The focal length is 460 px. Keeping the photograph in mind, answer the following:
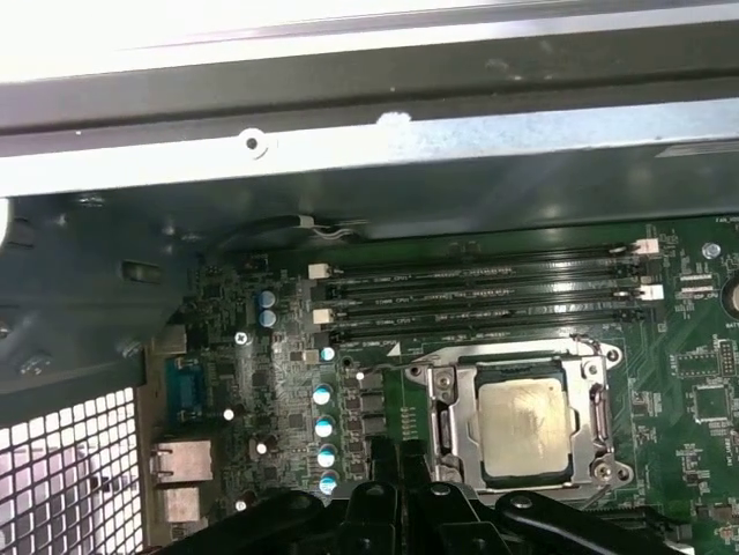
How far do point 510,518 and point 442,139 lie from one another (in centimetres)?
8.5

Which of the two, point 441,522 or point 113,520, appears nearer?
point 441,522

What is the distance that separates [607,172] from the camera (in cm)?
13.4

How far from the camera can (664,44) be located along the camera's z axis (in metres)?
0.070

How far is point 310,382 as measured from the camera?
0.219m

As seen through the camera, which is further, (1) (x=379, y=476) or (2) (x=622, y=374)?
(2) (x=622, y=374)

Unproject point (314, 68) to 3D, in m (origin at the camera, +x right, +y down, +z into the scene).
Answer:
(-0.008, -0.034, 0.072)

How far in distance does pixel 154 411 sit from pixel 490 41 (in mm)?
191

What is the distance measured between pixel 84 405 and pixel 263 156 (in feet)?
0.423

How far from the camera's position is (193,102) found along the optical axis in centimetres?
7.3

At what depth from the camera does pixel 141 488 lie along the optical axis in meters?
0.183

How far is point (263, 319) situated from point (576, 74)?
0.170 meters

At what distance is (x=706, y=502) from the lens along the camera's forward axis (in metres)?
0.213

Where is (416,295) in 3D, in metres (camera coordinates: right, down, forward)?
(0.024, 0.006, 0.219)

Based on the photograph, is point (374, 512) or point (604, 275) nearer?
point (374, 512)

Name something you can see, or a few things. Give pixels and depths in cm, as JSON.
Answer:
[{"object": "cpu", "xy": [527, 430], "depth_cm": 20.8}, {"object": "cover", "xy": [594, 416], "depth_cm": 20.9}]

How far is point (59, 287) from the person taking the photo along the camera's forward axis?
0.108 m

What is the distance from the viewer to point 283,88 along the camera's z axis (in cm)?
7.2
